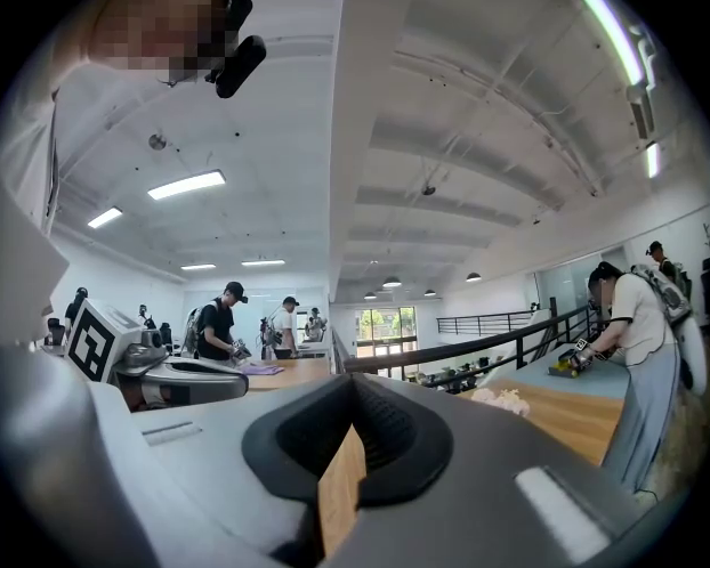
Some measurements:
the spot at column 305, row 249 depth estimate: 5.09m
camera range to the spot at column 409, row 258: 5.65m
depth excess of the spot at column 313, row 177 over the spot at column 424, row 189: 0.52m
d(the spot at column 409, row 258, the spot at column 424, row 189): 3.74m
